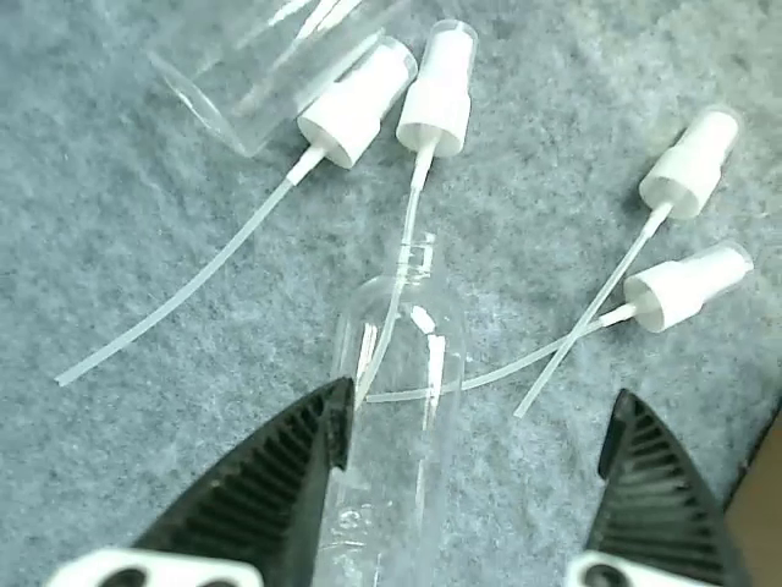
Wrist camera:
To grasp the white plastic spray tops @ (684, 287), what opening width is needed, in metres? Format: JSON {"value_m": 0.019}
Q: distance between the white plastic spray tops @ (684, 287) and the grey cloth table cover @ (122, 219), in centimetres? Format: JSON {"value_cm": 19.4}
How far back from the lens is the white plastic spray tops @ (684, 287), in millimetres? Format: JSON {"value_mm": 197}
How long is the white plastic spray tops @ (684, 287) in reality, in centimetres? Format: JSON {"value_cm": 4.8}
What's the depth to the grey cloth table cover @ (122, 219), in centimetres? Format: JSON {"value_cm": 18.0}
